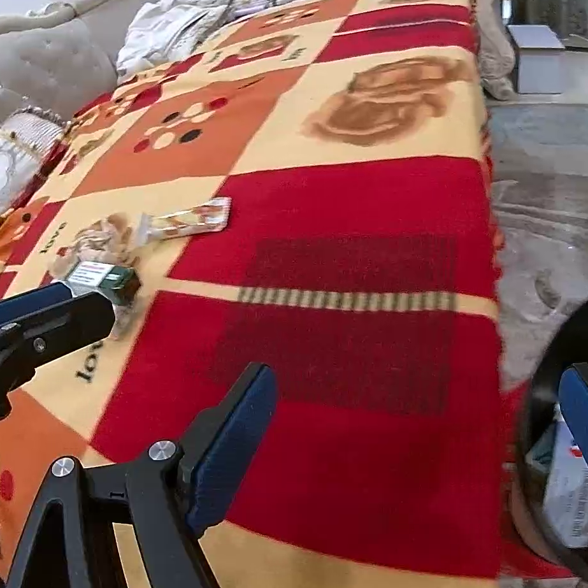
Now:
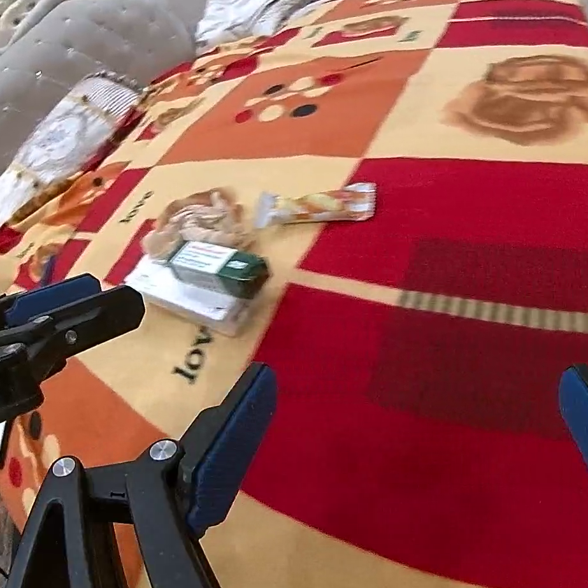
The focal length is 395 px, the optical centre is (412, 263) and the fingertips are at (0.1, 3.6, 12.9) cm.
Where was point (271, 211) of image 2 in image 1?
[148, 230]
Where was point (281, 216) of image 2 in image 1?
[155, 234]
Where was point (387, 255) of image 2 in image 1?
[234, 258]
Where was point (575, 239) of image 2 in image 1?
[397, 227]
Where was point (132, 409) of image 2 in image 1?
[49, 413]
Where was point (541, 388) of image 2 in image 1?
[360, 366]
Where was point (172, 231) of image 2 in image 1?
[71, 254]
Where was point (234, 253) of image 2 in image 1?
[112, 268]
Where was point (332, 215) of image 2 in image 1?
[194, 228]
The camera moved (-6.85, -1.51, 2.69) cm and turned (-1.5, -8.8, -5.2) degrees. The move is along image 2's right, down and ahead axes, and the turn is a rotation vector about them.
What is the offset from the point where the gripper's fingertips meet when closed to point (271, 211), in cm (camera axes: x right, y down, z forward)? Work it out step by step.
Match in image 1: (148, 230)
Lens distortion: too large to triangulate
Depth: about 27.9 cm
Right of the camera: about -10.5 cm
Down from the camera: about -3.9 cm
Offset = (right, down, depth) - fingertips = (-10.5, -3.9, 27.9) - (0.1, 3.6, 12.9) = (-10.6, -7.5, 15.0) cm
Between the fingers? no
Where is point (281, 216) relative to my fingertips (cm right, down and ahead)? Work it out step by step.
Match in image 1: (155, 234)
Lens distortion: too large to triangulate
Depth: about 27.9 cm
Right of the camera: about -9.6 cm
Down from the camera: about -3.5 cm
Offset = (right, down, depth) - fingertips = (-9.6, -3.5, 27.9) - (0.1, 3.6, 12.9) = (-9.7, -7.1, 15.0) cm
Between the fingers? no
